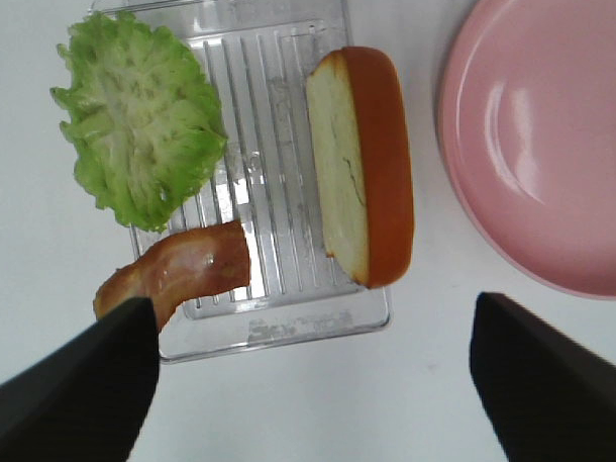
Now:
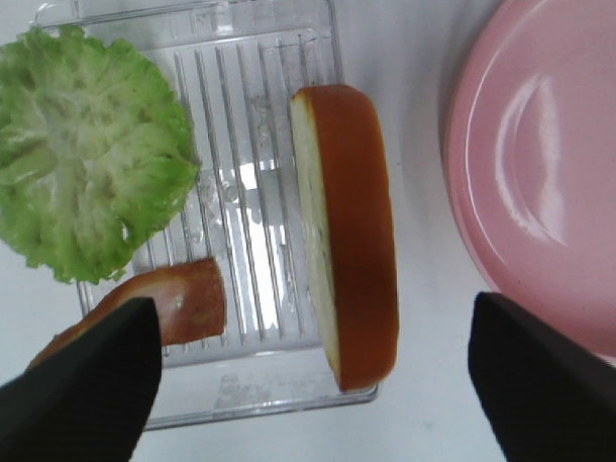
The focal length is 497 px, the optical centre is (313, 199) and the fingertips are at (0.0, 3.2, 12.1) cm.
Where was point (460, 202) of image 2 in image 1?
[454, 165]
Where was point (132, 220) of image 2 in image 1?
[170, 185]
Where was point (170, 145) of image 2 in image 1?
[202, 119]
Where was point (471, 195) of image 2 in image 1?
[462, 159]
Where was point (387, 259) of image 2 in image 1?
[407, 182]
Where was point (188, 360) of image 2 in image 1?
[218, 310]
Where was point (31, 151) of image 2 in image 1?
[96, 113]
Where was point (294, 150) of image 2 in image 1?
[309, 122]
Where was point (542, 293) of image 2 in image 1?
[526, 244]
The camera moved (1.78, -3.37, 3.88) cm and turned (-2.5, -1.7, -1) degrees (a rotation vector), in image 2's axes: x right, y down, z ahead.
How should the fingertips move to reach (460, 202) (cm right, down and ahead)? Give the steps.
In image 1: (454, 165)
Lens distortion: small
With the camera's turn undone = (454, 165) rotated by (2.5, 1.7, 1) degrees = (471, 145)
Parallax in y = 145 - 202 = -57 px
Pixels from centre = 145 - 199 = -54 px
Depth = (focal length * move down - pixels from centre * move ahead) / parallax = (497 * (-3.37) - (-54) * 3.88) / (-57) = (-1674.89 - (-209.52)) / (-57) = -1465.37 / (-57) = 25.7 cm
Right of the camera = (x - centre x) * depth / focal length = (460 - 313) * 25.7 / 497 = 7.6 cm
Down from the camera = (y - centre y) * depth / focal length = (202 - 199) * 25.7 / 497 = 0.2 cm
From the fingertips = (right, down, depth) - fingertips = (7.6, 0.2, 25.7) - (0.0, 3.2, 12.1) = (7.6, -3.0, 13.6) cm
Is that point where the fingertips would close? no
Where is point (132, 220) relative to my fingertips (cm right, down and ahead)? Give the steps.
In image 1: (170, 185)
Lens distortion: small
With the camera's turn undone = (170, 185) rotated by (2.5, 1.7, 1) degrees = (186, 161)
Parallax in y = 161 - 220 = -59 px
Pixels from centre = 161 - 199 = -38 px
Depth = (focal length * move down - pixels from centre * move ahead) / parallax = (497 * (-3.37) - (-38) * 3.88) / (-59) = (-1674.89 - (-147.44)) / (-59) = -1527.45 / (-59) = 25.9 cm
Right of the camera = (x - centre x) * depth / focal length = (132 - 313) * 25.9 / 497 = -9.4 cm
Down from the camera = (y - centre y) * depth / focal length = (220 - 199) * 25.9 / 497 = 1.1 cm
From the fingertips = (right, down, depth) - fingertips = (-9.4, 1.1, 25.9) - (0.0, 3.2, 12.1) = (-9.4, -2.1, 13.8) cm
Is that point where the fingertips would close? no
